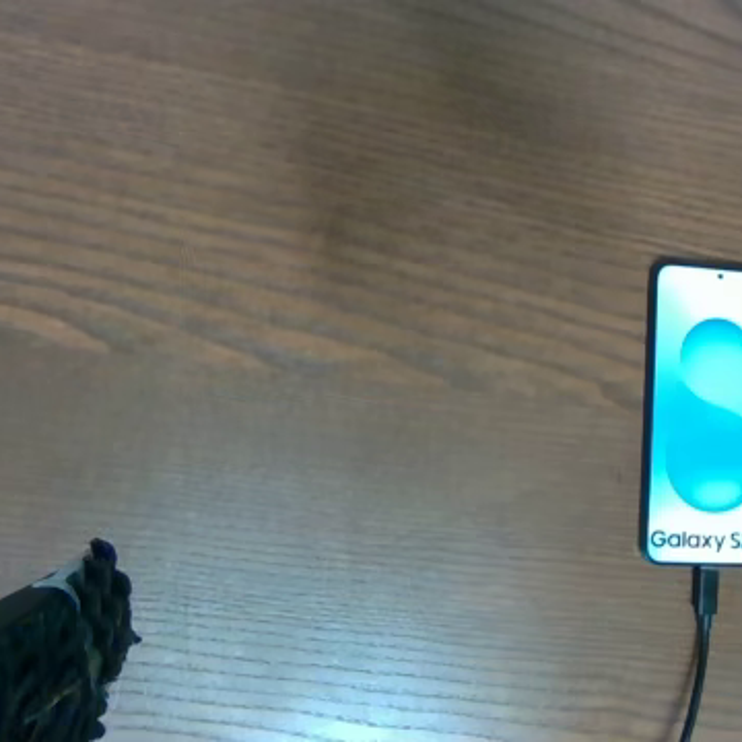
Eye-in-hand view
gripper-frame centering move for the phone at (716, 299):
0.142 meters right, 0.050 meters down
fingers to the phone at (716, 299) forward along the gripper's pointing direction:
0.266 meters
